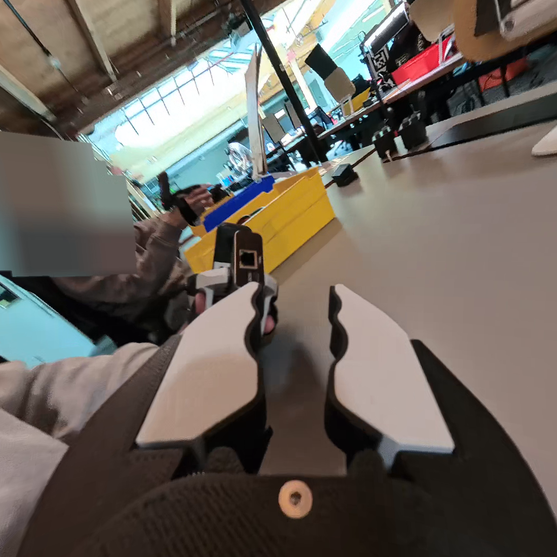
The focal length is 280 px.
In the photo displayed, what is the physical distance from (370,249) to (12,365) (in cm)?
50.2

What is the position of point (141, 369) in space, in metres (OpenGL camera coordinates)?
(-0.039, -0.027, -0.082)

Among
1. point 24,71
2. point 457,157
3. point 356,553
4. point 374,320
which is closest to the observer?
point 356,553

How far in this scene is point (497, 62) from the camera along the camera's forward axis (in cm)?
150.7

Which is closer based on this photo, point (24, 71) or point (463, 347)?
point (463, 347)

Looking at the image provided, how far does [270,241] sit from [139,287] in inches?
28.11

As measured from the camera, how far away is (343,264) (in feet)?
1.32

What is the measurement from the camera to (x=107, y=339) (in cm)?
460.9

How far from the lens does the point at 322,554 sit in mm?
40

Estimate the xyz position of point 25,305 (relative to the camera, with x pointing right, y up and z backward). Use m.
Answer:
(-3.478, -0.424, -4.187)

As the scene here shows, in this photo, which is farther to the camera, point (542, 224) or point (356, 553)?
point (542, 224)

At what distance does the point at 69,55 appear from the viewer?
183.16 inches

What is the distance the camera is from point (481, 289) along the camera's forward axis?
0.22 metres

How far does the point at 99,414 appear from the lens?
69 millimetres

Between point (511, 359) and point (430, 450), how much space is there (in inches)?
6.14

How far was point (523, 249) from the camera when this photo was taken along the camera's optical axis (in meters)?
0.23

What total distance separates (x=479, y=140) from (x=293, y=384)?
514 millimetres
